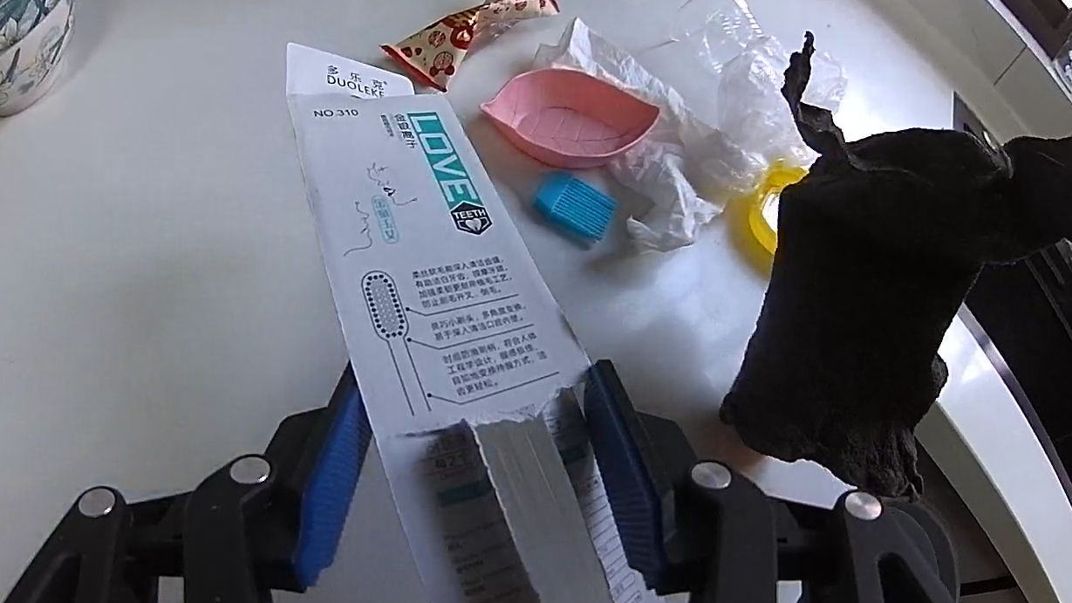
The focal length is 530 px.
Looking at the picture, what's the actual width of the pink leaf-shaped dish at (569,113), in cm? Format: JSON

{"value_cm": 7.9}

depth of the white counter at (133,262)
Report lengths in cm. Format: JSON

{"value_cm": 21.4}

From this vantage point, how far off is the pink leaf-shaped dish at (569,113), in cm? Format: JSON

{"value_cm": 30.2}

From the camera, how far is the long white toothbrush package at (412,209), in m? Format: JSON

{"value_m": 0.142}

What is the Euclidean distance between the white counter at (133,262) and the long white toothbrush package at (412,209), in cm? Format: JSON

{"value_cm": 16.4}

